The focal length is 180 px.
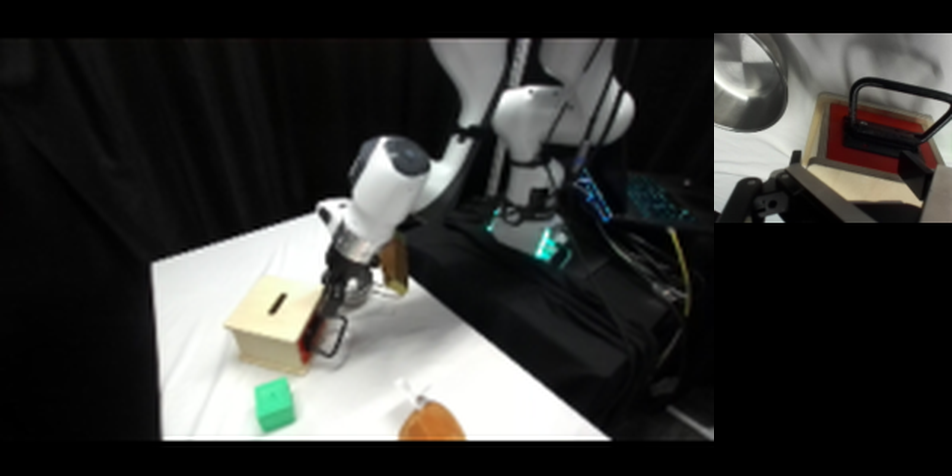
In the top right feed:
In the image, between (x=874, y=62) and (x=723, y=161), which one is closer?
(x=874, y=62)

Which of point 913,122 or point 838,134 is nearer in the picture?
point 838,134

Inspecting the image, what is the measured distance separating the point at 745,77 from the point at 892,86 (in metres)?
0.170

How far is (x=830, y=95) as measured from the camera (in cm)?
22.7

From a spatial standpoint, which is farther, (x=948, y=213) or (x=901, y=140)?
(x=901, y=140)

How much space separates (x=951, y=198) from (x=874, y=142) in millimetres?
107

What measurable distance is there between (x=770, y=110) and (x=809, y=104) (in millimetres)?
54

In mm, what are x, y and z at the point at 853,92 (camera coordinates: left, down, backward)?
(-18, -24, -173)

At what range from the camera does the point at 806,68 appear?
0.210m

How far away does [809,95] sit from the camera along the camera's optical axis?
23.3cm

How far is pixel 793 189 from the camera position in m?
0.092

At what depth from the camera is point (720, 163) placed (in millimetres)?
345

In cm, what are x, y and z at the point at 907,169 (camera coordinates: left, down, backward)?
(-5.3, 3.6, -13.5)

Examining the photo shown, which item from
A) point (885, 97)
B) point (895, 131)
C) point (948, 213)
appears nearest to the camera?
point (948, 213)

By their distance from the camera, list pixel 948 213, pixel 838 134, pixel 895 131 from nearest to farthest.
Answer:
pixel 948 213
pixel 838 134
pixel 895 131

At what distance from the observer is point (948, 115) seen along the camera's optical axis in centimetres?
19.5

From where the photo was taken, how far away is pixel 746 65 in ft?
0.690

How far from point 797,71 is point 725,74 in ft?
0.303

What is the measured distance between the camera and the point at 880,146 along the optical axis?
0.190 metres

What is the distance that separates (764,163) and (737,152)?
0.175ft

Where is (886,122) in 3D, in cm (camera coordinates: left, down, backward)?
(-6.3, 0.5, -22.6)

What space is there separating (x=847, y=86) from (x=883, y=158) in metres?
0.094

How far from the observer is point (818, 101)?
0.751 feet
